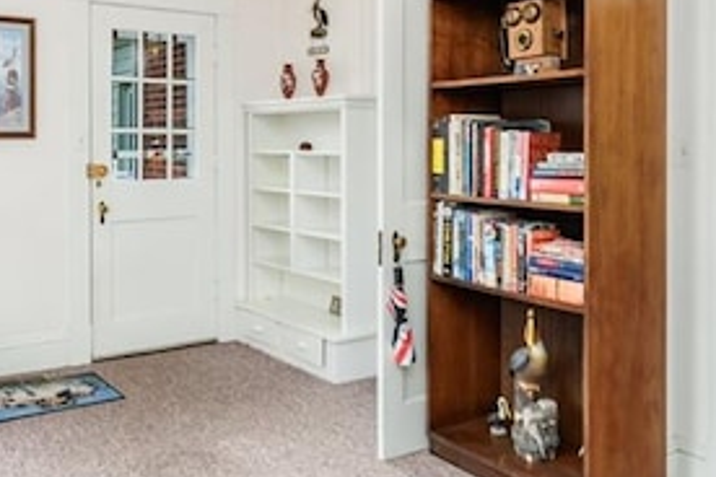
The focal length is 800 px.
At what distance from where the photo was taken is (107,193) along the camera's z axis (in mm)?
4560

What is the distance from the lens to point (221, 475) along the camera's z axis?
3121mm

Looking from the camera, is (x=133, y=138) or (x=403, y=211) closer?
(x=403, y=211)

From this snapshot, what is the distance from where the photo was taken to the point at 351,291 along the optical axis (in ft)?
14.6

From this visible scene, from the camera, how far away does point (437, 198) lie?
10.9ft

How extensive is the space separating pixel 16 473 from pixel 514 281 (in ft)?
6.69

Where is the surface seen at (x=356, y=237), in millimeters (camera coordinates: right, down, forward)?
(-23, -17, 4452)

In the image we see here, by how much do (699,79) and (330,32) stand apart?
229 centimetres

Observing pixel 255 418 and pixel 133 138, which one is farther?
pixel 133 138

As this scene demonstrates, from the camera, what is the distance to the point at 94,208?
451 centimetres

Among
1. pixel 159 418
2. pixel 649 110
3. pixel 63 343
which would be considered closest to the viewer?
pixel 649 110

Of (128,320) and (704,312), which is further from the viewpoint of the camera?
(128,320)

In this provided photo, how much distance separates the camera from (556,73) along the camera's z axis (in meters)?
2.84

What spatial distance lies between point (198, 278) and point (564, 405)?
8.03 feet

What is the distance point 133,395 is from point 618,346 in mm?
2362

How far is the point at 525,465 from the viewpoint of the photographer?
3.17 meters

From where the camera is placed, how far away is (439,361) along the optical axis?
3.45m

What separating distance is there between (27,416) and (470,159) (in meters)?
2.33

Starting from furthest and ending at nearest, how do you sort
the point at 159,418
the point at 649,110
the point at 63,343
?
the point at 63,343
the point at 159,418
the point at 649,110

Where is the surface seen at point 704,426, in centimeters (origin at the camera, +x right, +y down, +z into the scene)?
(125, 67, 316)

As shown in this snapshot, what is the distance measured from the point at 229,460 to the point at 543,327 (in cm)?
139

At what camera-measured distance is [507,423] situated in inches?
138

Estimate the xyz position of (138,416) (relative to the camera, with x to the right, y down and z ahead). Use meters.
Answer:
(-1.03, 0.82, 3.72)
